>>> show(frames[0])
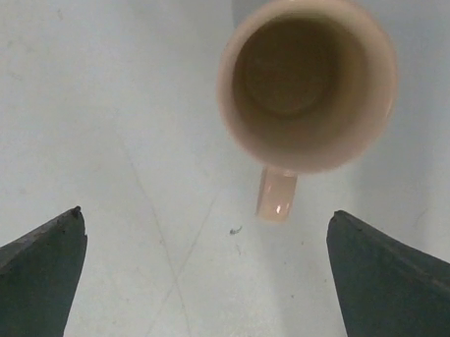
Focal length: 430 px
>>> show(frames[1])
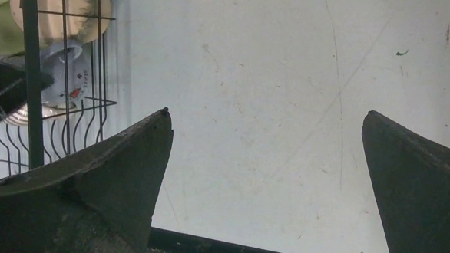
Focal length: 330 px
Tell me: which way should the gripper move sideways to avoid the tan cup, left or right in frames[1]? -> right
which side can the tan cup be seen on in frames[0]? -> right
